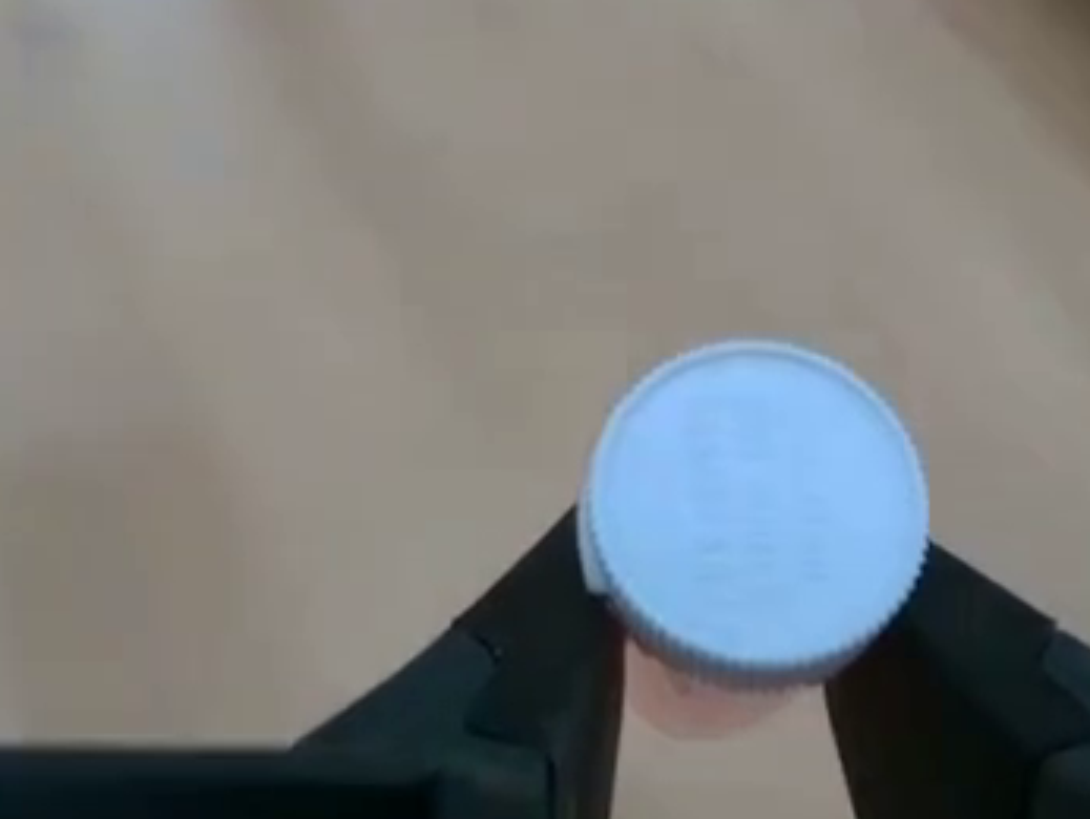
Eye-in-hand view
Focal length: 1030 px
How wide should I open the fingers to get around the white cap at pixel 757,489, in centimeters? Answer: About 2.5 cm.
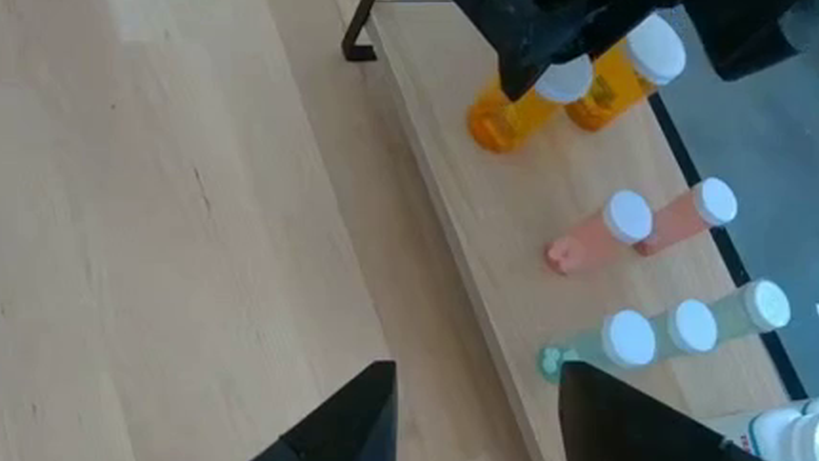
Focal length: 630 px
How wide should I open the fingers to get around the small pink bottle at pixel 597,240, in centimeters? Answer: About 2.5 cm.
